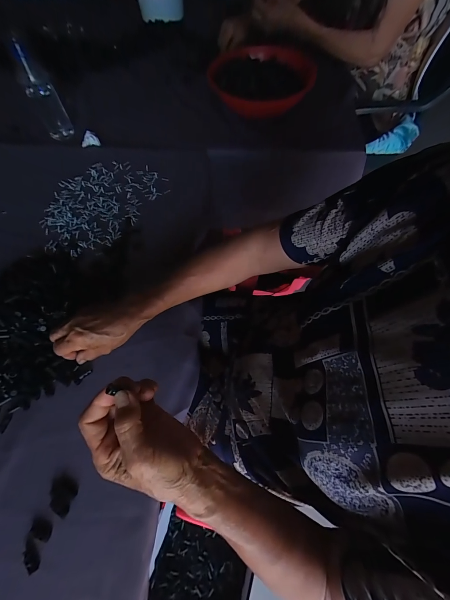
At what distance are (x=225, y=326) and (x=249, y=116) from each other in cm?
51.3

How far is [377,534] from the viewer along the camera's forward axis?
0.222 meters

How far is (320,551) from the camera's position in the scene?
0.264 meters

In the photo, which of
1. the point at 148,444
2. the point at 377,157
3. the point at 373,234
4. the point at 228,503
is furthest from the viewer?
the point at 377,157

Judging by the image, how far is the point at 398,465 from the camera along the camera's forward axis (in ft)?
0.638

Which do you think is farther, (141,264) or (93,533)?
(141,264)

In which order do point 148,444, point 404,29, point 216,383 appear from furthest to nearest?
point 404,29 → point 216,383 → point 148,444

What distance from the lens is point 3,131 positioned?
679mm

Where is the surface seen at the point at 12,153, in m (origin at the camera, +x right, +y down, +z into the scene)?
(-0.492, -0.339, 0.617)

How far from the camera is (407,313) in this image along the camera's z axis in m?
0.214

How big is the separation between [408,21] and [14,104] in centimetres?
100.6

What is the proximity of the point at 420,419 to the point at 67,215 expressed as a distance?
61.9 centimetres

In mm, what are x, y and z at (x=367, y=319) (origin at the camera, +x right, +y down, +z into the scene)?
(135, 18, 253)

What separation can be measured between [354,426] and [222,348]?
12.83 inches

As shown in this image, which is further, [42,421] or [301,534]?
[42,421]

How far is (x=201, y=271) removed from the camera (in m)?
0.386

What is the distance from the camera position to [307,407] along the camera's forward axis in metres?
0.288

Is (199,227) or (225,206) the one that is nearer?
(199,227)

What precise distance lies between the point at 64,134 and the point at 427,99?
0.961 metres

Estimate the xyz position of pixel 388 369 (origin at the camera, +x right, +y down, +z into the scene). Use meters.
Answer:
(0.133, 0.056, 0.217)

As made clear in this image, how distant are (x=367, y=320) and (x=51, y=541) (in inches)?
16.92

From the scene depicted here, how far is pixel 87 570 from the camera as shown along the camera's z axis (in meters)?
0.300

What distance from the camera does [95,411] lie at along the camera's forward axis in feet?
0.743
